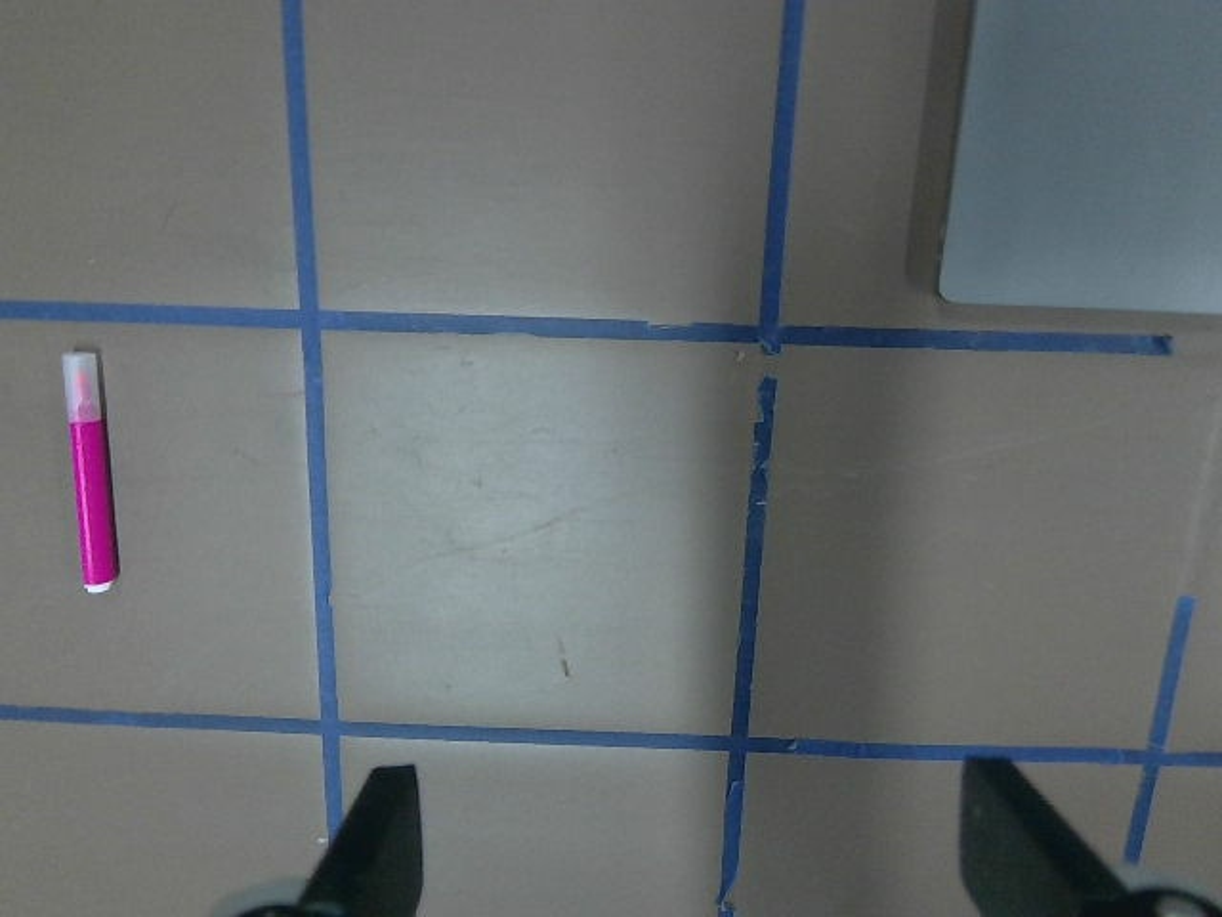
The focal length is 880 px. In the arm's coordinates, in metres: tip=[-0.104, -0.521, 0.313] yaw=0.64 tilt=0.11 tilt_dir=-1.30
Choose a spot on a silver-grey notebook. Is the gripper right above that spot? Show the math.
Silver-grey notebook: at (1089, 155)
Going straight down, the gripper lands at: (664, 444)
Gap right in the image ~ 0.202 m
Gap up in the image ~ 0.141 m
Image right, in the arm's axes = (cos(yaw), sin(yaw)) = (cos(0.64), sin(0.64)) = (0.802, 0.597)
Image up, in the arm's axes = (-sin(yaw), cos(yaw)) = (-0.597, 0.802)
Move = gap right * image right + gap up * image up = 0.202 * (0.802, 0.597) + 0.141 * (-0.597, 0.802) = (0.078, 0.234) m
Goal = tip + move = (-0.104, -0.521) + (0.078, 0.234) = (-0.026, -0.287) m
Length of the move = sqrt(0.078**2 + 0.234**2) = 0.247 m
Lined up (within 0.02 m)? 0.247 >= 0.02, so no
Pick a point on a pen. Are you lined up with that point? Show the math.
Pen: at (88, 472)
Going straight down, the gripper lands at: (664, 444)
Gap right in the image ~ -0.307 m
Gap up in the image ~ -0.011 m
Image right, in the arm's axes = (cos(yaw), sin(yaw)) = (cos(0.64), sin(0.64)) = (0.802, 0.597)
Image up, in the arm's axes = (-sin(yaw), cos(yaw)) = (-0.597, 0.802)
Move = gap right * image right + gap up * image up = -0.307 * (0.802, 0.597) + (-0.011) * (-0.597, 0.802) = (-0.240, -0.192) m
Goal = tip + move = (-0.104, -0.521) + (-0.240, -0.192) = (-0.344, -0.713) m
Length of the move = sqrt((-0.240)**2 + (-0.192)**2) = 0.307 m
Lined up (within 0.02 m)? 0.307 >= 0.02, so no
